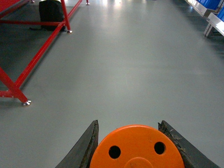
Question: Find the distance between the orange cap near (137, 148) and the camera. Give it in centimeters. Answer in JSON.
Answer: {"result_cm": 6.9}

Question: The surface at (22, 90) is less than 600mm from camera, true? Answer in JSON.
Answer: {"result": false}

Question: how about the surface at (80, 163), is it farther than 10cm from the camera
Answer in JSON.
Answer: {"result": false}

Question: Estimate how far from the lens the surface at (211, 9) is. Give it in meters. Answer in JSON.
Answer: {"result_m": 2.113}

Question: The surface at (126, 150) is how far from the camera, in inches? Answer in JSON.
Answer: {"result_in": 2.7}

